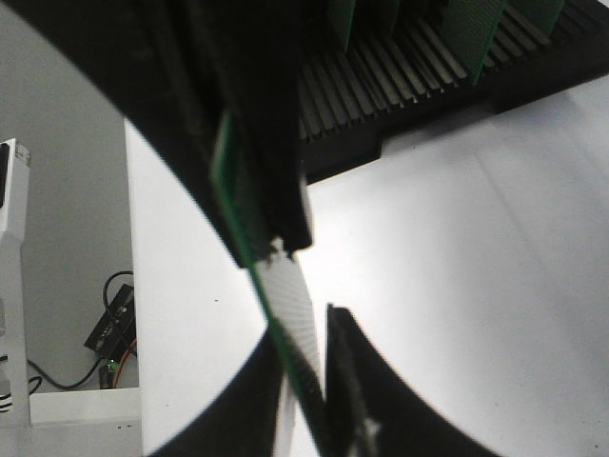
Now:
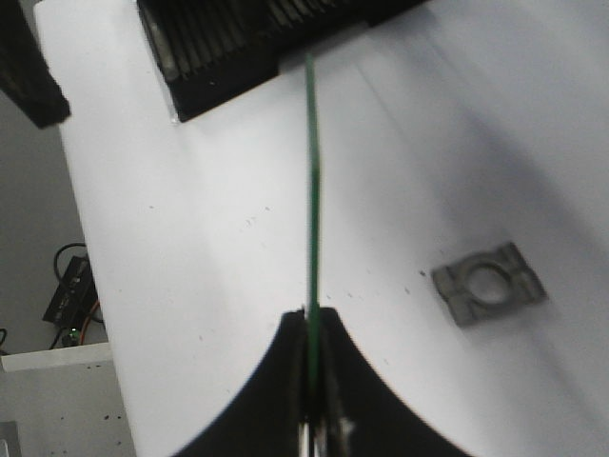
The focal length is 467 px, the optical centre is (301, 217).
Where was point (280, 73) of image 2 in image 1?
[381, 157]
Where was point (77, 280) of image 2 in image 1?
[123, 309]
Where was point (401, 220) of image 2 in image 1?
[531, 375]
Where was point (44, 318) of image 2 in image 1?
[85, 344]
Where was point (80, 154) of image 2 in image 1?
[145, 220]
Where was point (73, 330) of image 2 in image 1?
[112, 361]
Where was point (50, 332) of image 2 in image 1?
[89, 359]
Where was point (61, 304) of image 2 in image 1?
[104, 332]
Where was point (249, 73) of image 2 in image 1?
[346, 153]
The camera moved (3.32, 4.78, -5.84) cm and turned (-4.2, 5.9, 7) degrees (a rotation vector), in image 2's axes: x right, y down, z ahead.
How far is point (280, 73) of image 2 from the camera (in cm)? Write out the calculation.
Match in image 1: (381, 157)
Lens distortion: small
Corrected for the turn = (381, 157) rotated by (4.2, -5.9, -7) degrees = (323, 116)
Disparity in x = 323 - 280 = 43 px
Pixels from centre = 323 - 301 = 22 px
Depth = (focal length * move right - pixels from centre * move ahead) / disparity = (467 * 3.32 - 22 * (-5.84)) / 43 = (1550.44 - (-128.48)) / 43 = 1678.92 / 43 = 39.0 cm
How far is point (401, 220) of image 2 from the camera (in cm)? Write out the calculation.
Match in image 1: (531, 375)
Lens distortion: small
Corrected for the turn = (531, 375) rotated by (4.2, -5.9, -7) degrees = (484, 307)
Disparity in y = 307 - 220 = 87 px
Pixels from centre = 307 - 217 = 90 px
Depth = (focal length * move down - pixels from centre * move ahead) / disparity = (467 * 4.78 - 90 * (-5.84)) / 87 = (2232.26 - (-525.6)) / 87 = 2757.86 / 87 = 31.7 cm
